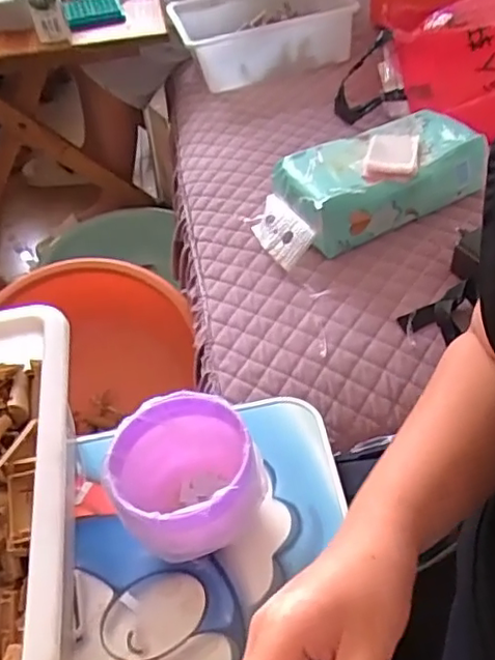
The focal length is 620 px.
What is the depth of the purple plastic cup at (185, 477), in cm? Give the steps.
Edges: (185, 391), (185, 561)
Physical size ≈ 13.7 cm
Size in the image = 561 - 391 = 170 px
Depth = focal length × physical size / size in the image = 620 × 13.7 / 170 = 50.0 cm
